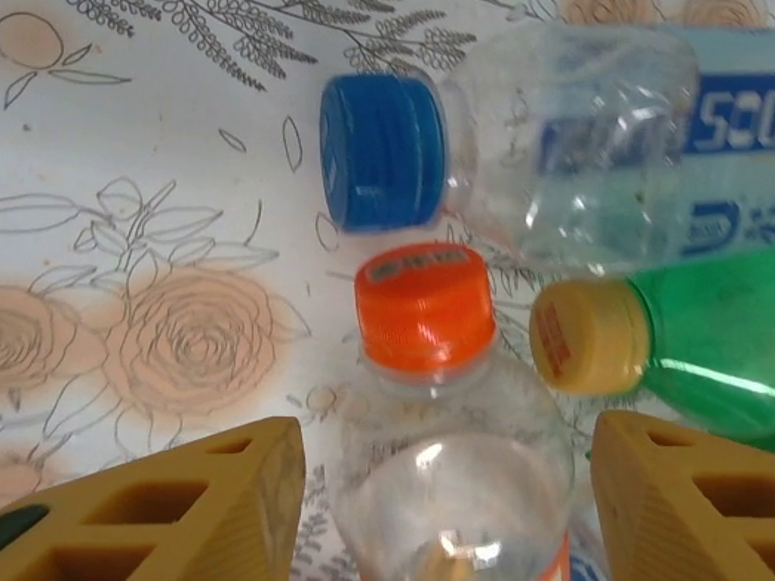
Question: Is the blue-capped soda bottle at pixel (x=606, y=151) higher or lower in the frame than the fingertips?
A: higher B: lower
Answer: A: higher

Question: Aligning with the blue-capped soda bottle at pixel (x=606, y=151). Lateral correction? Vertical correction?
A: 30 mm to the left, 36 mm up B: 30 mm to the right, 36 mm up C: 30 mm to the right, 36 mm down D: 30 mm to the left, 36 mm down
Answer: B: 30 mm to the right, 36 mm up

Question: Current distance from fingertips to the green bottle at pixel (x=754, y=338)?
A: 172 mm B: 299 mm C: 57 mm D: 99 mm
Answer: D: 99 mm

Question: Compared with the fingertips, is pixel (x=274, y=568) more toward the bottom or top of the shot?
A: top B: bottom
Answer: B: bottom

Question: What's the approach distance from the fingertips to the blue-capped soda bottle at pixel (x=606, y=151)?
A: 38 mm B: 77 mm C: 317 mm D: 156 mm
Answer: A: 38 mm

